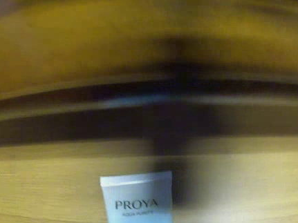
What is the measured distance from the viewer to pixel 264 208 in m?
0.120

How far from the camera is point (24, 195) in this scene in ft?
0.454

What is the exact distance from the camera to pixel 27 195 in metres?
0.138

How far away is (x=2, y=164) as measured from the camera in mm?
150

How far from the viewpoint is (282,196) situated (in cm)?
12.2

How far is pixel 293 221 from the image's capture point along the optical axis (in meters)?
0.114

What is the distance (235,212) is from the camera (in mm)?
121

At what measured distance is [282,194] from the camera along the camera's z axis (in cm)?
12.3

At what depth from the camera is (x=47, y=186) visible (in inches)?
5.45
